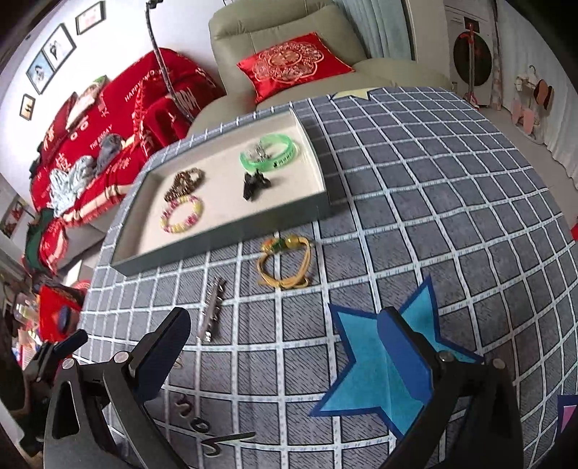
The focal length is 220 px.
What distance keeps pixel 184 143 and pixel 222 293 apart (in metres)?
0.414

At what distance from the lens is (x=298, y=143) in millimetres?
291

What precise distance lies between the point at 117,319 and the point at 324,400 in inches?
10.77

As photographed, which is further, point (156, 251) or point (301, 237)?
point (156, 251)

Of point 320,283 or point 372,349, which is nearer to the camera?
point 372,349

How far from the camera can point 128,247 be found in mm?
276

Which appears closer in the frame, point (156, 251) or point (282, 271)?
point (282, 271)

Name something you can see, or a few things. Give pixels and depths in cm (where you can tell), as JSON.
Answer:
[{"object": "green bangle", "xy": [271, 153]}, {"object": "yellow bracelet", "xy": [285, 263]}, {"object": "checked desk", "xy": [415, 187], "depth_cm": 19.7}, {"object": "tray", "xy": [231, 234], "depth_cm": 21.4}, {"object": "blue star", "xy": [376, 368], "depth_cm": 13.0}]

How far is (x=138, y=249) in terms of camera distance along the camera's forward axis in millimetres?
280

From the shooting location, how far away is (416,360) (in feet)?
0.208

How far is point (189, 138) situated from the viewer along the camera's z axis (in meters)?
0.451

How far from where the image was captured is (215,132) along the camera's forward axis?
42.0 centimetres

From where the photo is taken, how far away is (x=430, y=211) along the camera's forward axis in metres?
0.178

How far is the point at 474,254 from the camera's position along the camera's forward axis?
142mm

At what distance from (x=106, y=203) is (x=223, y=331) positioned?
1269 mm

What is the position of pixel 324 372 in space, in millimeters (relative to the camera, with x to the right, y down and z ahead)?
(30, 91, 140)

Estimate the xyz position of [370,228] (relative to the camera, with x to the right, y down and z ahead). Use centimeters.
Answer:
(7.9, -1.6, 19.0)

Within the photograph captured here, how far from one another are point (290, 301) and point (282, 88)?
0.815 meters
